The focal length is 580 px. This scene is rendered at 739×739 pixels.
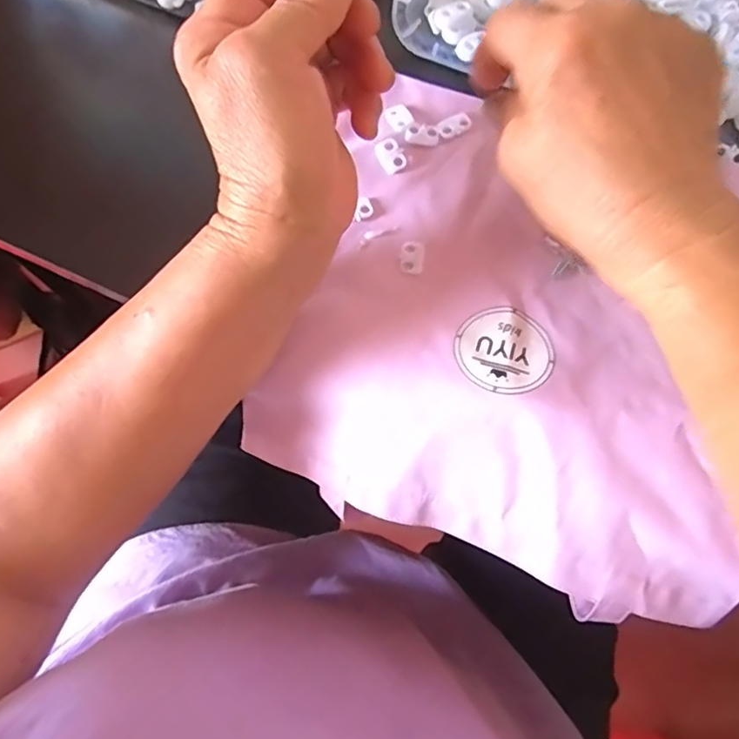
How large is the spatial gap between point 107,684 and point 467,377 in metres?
0.191

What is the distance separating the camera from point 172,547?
42.0cm

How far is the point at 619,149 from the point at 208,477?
37.1cm

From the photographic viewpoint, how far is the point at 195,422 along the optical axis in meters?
0.268

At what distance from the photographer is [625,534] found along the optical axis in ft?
0.863

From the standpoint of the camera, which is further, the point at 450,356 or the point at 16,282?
the point at 16,282

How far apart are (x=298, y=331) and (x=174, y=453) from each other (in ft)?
0.274

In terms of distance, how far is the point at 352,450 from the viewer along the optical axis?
0.289m

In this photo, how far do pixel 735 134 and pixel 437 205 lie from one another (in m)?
0.166

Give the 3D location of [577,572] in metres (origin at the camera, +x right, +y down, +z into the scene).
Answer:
(0.097, 0.095, 0.269)

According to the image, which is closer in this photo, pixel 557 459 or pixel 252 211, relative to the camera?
pixel 252 211

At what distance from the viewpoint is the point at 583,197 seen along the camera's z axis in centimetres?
21.1

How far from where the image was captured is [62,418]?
249 millimetres

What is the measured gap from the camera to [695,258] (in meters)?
0.196

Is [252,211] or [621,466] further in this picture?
[621,466]

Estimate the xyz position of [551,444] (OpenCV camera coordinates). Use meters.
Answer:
(0.083, 0.034, 0.263)

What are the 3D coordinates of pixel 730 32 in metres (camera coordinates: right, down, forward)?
(0.200, -0.187, 0.324)

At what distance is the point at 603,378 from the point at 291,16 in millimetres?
202

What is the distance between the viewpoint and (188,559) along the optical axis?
417 millimetres

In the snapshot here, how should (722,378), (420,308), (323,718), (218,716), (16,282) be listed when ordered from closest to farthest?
(722,378) < (218,716) < (323,718) < (420,308) < (16,282)

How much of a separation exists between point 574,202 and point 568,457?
0.369 ft

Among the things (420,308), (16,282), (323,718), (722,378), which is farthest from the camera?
(16,282)

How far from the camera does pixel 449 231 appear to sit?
309mm
